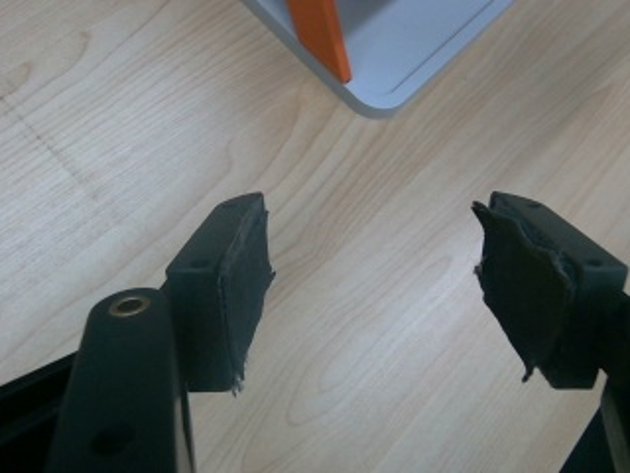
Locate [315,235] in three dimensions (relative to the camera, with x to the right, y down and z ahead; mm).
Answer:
(1, -1, 235)

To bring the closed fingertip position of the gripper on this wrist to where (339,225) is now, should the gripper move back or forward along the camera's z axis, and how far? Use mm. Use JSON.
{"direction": "forward", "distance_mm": 132}

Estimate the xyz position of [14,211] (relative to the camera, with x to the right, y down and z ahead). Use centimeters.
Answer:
(-14.2, -1.2, 21.3)

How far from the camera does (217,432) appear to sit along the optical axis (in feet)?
0.67

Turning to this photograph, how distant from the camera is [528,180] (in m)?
0.27

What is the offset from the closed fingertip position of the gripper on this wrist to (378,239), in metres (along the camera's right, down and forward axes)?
(0.023, 0.006, 0.134)

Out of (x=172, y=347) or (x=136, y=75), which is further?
(x=136, y=75)

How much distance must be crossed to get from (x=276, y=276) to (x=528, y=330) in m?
0.15

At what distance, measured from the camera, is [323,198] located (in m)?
0.24

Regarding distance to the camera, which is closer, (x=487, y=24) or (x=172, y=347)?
(x=172, y=347)

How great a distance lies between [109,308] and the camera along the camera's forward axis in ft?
0.25

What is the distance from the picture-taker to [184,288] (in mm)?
79

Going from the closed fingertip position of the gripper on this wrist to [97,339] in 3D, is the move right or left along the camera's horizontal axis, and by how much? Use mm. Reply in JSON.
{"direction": "left", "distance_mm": 47}

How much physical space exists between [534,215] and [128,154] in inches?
7.96

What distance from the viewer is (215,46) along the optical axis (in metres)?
0.25

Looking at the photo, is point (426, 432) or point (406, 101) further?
point (406, 101)

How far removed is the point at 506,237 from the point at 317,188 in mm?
154

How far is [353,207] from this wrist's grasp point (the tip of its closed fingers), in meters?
0.14

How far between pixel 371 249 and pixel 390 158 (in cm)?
5.8

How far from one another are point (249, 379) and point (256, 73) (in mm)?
169

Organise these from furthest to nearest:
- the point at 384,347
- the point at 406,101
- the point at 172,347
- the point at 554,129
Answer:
the point at 554,129 > the point at 406,101 > the point at 384,347 > the point at 172,347

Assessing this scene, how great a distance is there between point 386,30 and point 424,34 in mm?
26

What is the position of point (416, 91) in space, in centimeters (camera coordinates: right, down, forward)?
(6.4, -9.1, 26.3)

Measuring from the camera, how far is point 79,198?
8.65 inches

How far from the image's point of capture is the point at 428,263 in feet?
0.80

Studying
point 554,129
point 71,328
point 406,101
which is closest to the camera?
point 71,328

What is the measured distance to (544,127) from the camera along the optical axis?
281 millimetres
